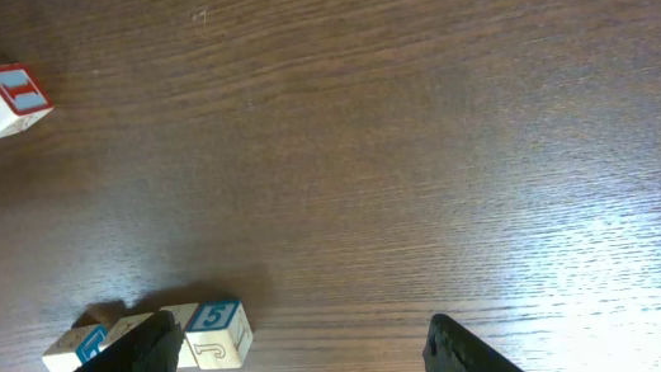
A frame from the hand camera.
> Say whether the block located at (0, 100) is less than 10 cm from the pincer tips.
No.
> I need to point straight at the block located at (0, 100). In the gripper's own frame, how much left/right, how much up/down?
Left: 16.1 cm; up: 2.0 cm.
